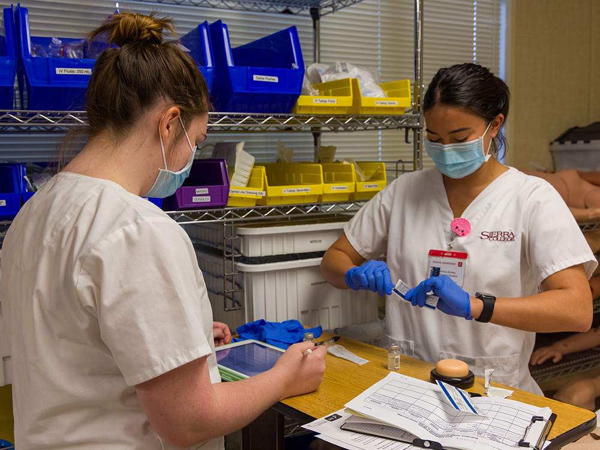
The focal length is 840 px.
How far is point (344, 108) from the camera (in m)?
2.215
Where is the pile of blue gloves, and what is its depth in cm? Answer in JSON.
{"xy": [276, 332], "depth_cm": 199.3}
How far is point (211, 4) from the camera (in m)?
2.514
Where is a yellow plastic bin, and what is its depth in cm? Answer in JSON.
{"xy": [291, 183], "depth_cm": 232.8}
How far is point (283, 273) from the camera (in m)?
2.182
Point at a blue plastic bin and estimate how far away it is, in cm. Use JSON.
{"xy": [50, 72], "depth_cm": 182.1}
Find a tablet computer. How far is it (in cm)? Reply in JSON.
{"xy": [245, 359], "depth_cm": 186.6}
